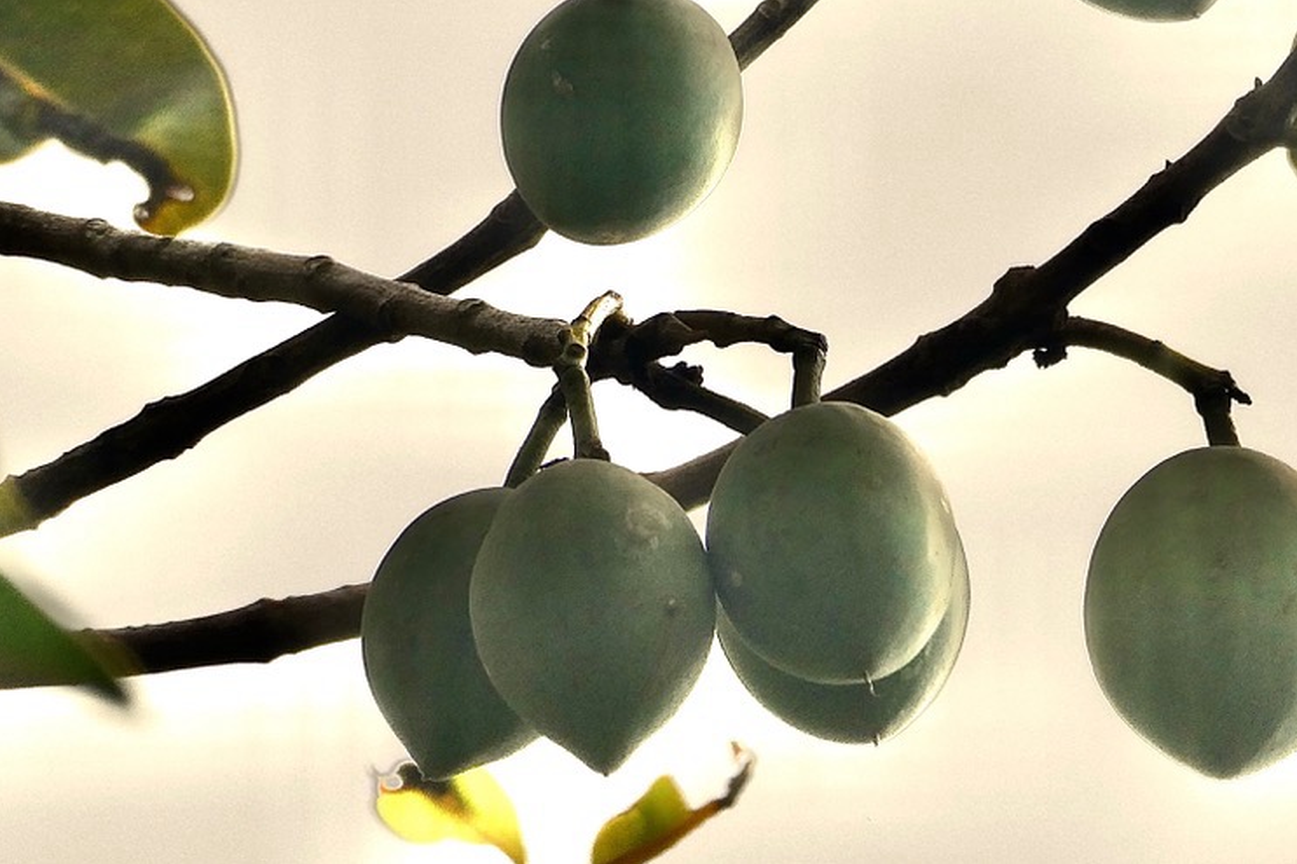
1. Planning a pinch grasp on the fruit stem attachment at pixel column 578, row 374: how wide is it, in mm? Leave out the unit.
3
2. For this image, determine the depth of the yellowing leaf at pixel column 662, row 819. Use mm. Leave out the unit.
394
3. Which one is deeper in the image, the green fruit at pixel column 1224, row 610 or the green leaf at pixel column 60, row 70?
green leaf
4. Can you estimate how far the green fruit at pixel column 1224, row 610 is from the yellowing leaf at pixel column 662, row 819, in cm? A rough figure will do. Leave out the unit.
11
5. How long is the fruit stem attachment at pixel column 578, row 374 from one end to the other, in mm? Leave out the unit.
15
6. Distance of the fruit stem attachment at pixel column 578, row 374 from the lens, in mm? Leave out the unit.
299
